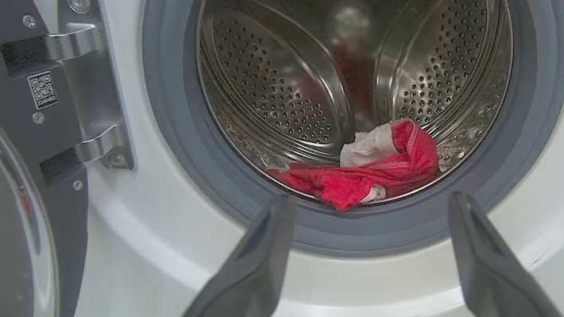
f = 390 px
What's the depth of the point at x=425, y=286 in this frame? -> 0.417 m
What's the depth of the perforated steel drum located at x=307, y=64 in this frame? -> 0.685 m
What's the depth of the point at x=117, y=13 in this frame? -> 0.335 m
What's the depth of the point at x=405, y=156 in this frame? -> 0.450 m
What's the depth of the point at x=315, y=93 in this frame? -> 0.693 m
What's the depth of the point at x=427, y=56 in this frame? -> 0.627 m
